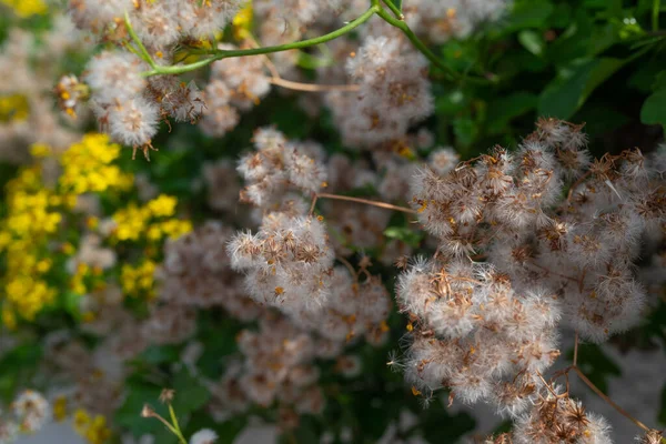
Input: Where along the depth axis is the yellow blossom sprig at 150,221, counting from the camera? Answer in inches. Number only.
Output: 17.2
Input: quick q: the green stem at 265,49 under 20 inches from the cam?
Output: yes
Input: Camera-to-green leaf at 575,86 range? Answer in inches. Number only.
Output: 12.9
Input: Of the two, point 445,373 and point 202,174, which is closest to the camera?
Output: point 445,373
Input: Is point 163,47 in excess of 16 inches from the lens?
Output: no
Input: What depth would a depth sensor at the camera report for point 463,208? Answer in inches. Number only.
Output: 10.8
Input: how far is the green stem at 265,49 from the yellow blossom sprig at 150,221 in real life
Answer in inches. Number only.
Output: 6.9
